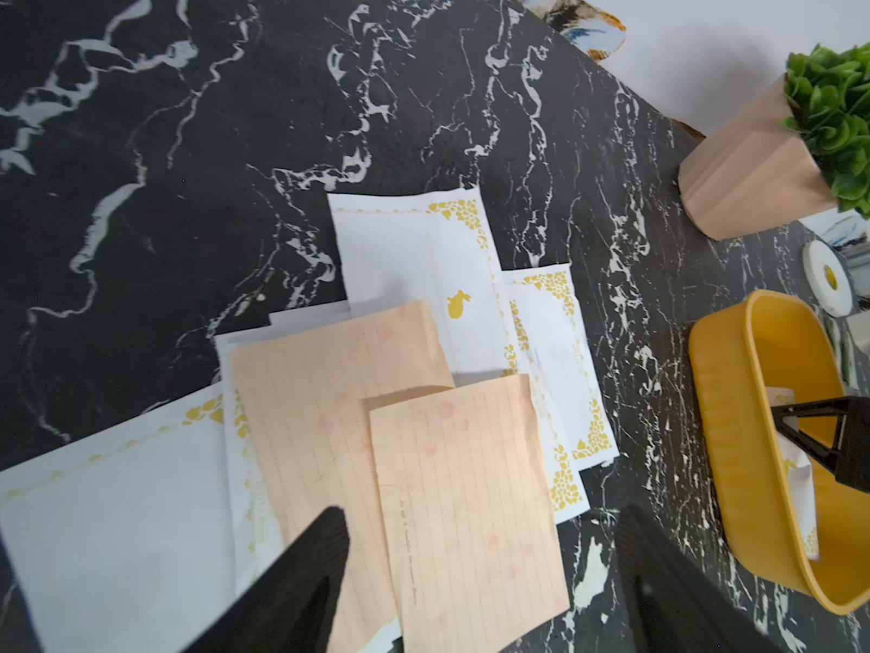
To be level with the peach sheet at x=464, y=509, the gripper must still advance 8 cm.
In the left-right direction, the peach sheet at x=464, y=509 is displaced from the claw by 1 cm to the left.
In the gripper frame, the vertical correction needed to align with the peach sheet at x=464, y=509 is 10 cm down.
